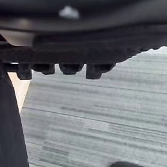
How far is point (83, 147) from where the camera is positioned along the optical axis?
59.4 centimetres

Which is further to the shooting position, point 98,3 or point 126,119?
point 126,119

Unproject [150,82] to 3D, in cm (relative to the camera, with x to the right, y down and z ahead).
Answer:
(19.5, 0.2, 64.9)

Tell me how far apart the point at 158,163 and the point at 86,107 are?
0.247 metres

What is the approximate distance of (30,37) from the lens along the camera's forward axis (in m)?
0.061

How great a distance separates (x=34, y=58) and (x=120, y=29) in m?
0.034

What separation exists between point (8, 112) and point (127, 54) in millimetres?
50

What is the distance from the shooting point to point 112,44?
0.232 ft

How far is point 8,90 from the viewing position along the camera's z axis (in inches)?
2.69

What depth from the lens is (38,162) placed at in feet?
1.936

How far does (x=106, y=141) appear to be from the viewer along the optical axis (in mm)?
594

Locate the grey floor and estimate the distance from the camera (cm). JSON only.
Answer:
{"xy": [138, 113], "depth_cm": 61.7}

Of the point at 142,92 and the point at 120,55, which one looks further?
the point at 142,92

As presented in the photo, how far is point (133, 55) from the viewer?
0.083 metres

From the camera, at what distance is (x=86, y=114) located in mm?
634

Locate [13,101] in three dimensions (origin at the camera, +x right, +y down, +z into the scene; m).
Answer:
(-0.027, 0.006, 0.072)

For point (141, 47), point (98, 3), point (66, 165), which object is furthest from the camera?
point (66, 165)
